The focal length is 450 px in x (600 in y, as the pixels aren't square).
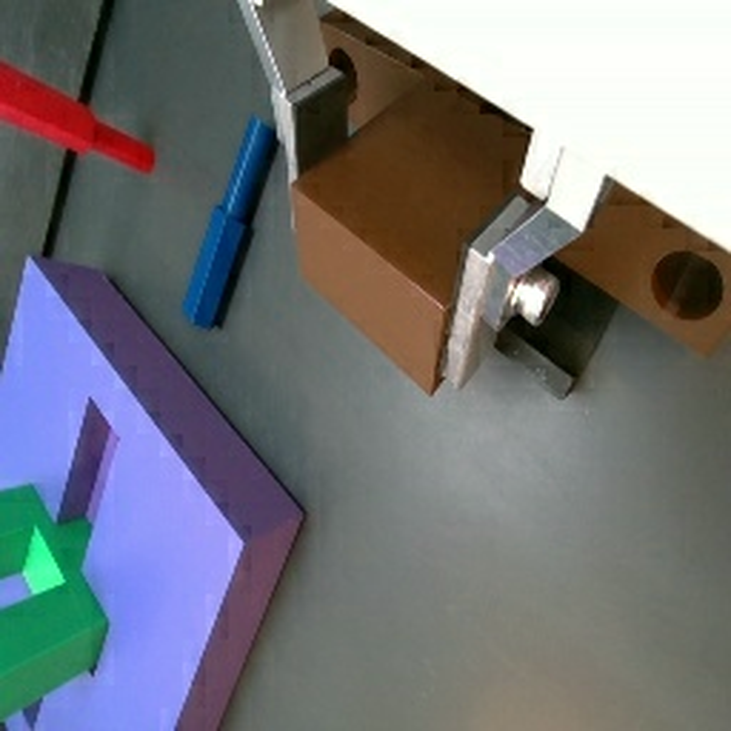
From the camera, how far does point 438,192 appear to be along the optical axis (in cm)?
15.2

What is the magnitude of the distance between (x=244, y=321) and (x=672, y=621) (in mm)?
243

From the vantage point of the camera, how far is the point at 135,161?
0.314m

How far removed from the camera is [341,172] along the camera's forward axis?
0.156 metres

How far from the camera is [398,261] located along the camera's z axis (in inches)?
5.31

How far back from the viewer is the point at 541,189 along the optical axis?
0.100m

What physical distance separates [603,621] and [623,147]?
0.566 ft

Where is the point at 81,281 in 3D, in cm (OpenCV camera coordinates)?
(-19.6, -4.7, 31.6)

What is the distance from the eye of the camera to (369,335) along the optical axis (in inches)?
6.22

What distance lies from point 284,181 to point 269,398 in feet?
0.322

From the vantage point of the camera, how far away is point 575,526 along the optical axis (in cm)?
19.1

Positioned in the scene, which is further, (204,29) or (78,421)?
(204,29)

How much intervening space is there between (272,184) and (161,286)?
4.30 inches

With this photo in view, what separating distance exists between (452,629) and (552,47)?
0.661ft

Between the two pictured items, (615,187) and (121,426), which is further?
(121,426)

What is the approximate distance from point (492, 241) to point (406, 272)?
0.096 ft

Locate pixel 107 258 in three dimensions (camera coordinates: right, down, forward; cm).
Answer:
(-19.7, -6.5, 35.1)

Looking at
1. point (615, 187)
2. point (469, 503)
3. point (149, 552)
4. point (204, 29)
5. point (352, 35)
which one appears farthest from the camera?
point (204, 29)

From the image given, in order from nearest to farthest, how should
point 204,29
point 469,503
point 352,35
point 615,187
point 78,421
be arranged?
point 615,187
point 352,35
point 469,503
point 78,421
point 204,29

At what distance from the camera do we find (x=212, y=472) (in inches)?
9.29

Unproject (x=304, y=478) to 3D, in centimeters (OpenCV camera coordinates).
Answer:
(-3.1, 4.8, 25.9)

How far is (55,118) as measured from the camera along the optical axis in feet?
0.861

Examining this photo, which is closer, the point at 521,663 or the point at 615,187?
the point at 615,187
